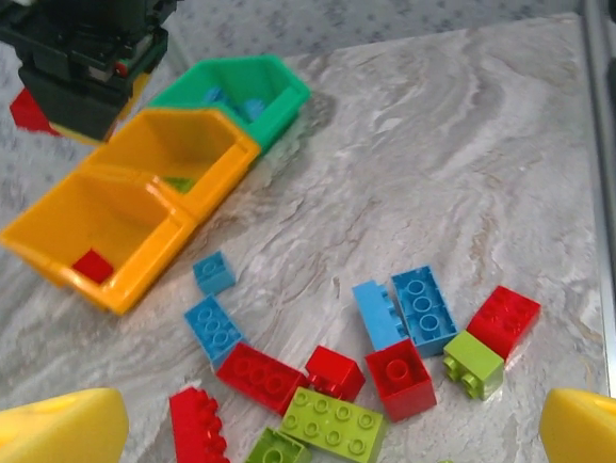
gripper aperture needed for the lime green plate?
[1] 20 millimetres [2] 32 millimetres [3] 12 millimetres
2
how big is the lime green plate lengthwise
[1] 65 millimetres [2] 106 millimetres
1
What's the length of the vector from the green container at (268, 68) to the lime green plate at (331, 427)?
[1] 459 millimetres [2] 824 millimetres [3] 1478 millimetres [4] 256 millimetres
1
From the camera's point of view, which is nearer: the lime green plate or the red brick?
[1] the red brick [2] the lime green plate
2
